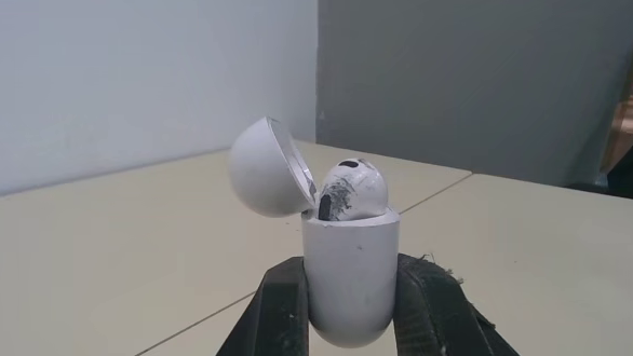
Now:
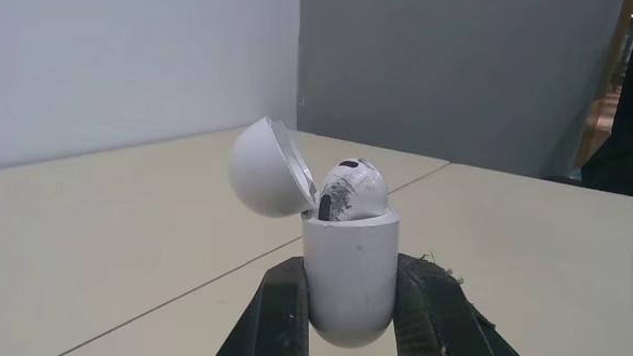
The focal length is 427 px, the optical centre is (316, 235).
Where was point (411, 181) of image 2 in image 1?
[430, 194]
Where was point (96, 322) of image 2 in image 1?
[113, 350]
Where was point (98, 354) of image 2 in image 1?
out of view
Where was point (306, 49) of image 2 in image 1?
[321, 63]
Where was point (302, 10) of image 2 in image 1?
[317, 25]
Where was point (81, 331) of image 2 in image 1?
out of view
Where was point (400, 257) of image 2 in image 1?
on the gripper
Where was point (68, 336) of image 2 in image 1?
out of view
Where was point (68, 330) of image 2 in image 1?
out of view
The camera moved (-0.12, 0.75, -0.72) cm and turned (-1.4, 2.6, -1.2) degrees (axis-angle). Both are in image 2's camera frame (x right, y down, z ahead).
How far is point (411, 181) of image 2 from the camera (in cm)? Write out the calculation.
Match in image 1: (430, 194)
Lens distortion: small
Corrected for the turn = (430, 194) rotated by (1.4, -2.6, 1.2) degrees = (411, 186)
Parallax in y = 186 − 181 = 5 px, too small to triangulate
Depth ≈ 54.6 cm
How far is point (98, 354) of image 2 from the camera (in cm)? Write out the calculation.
Match in image 1: out of view, so can't triangulate
Depth ≈ 22.4 cm
